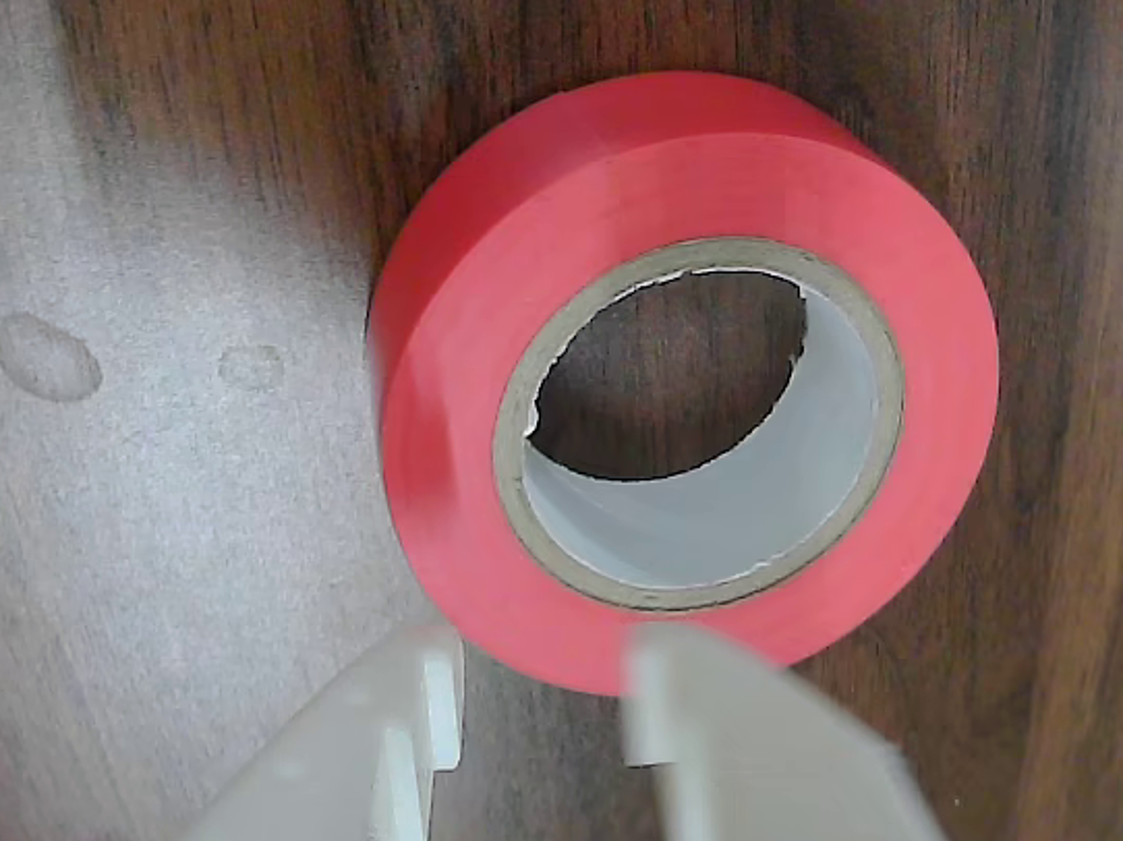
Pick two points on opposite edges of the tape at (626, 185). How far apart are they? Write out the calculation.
Real size: about 12.8 cm
Edge pixels: (382, 427), (992, 319)
Size in the image = sqrt((992 - 382)^2 + (427 - 319)^2) = 619 px
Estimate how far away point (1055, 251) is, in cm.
14.0
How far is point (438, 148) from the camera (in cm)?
10.9
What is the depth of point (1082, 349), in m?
0.151
